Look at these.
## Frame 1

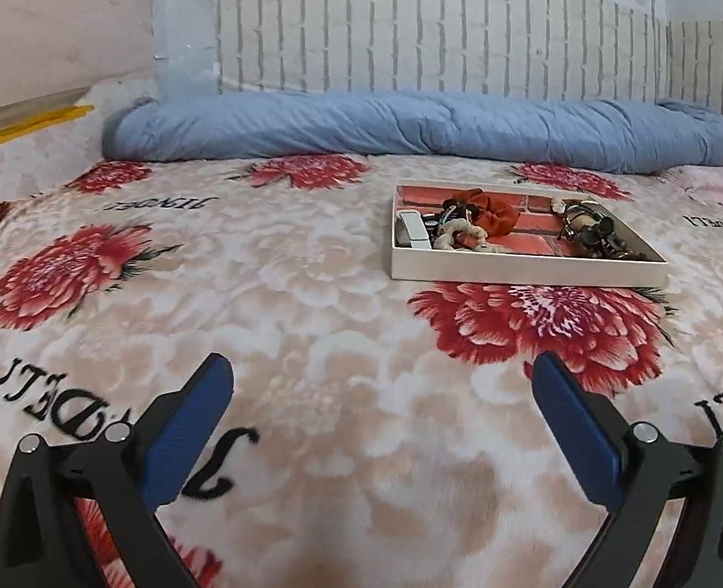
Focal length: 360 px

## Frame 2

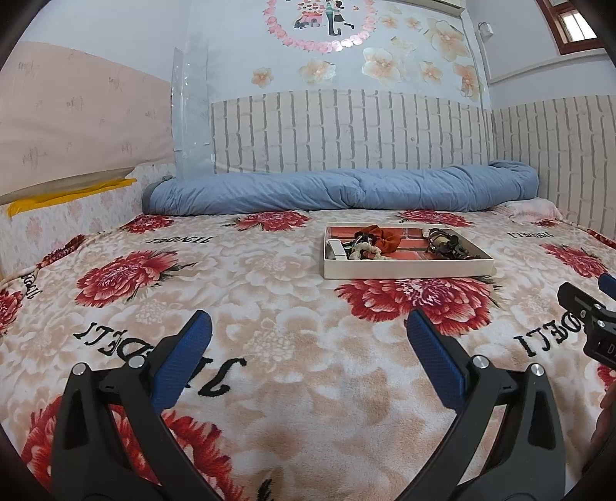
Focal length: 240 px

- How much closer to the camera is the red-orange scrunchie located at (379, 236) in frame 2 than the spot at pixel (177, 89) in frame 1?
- 63 cm
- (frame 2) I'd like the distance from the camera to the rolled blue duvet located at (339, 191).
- 91 cm
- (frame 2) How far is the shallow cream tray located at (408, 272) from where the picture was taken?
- 37 cm
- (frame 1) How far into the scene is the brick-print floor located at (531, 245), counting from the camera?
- 42 cm
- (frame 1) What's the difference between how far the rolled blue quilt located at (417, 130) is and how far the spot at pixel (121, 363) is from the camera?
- 55 cm
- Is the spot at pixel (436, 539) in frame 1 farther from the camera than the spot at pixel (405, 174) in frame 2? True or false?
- false
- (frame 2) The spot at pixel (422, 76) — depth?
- 106 cm
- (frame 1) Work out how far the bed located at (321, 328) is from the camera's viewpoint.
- 29 cm
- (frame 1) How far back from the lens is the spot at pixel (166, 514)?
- 15 cm
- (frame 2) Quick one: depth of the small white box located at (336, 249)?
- 42 cm
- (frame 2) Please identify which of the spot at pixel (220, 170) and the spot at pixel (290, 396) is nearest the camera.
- the spot at pixel (290, 396)
